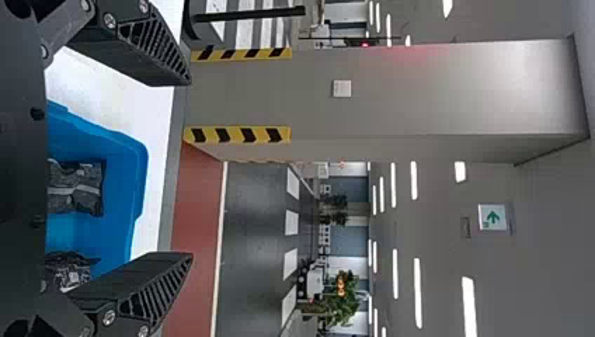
Between point (152, 176) and point (483, 49), the one lying at greater depth is point (483, 49).
In terms of distance to the camera, between point (366, 77) and point (228, 186) the larger belongs to point (228, 186).
Point (501, 193) is at a depth of 287 cm.
A straight line from point (79, 230) to point (152, 176) would be 19 cm long.
Point (79, 230) lies at roughly 47 cm from the camera.
As far as I can tell, point (256, 129) is 215 cm from the camera.
